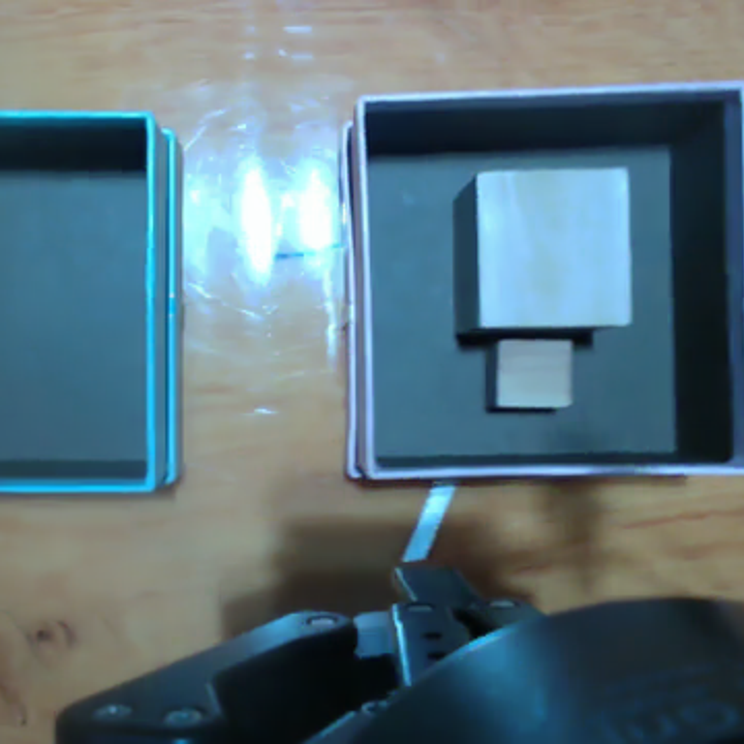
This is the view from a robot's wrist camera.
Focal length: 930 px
Operator: I'd like the distance from the camera to the pale wooden block at pixel [554, 213]. No need to be exact.
Robot: about 36 cm
Operator: The pale wooden block at pixel [554, 213] width? No need to be exact.
Robot: about 6 cm
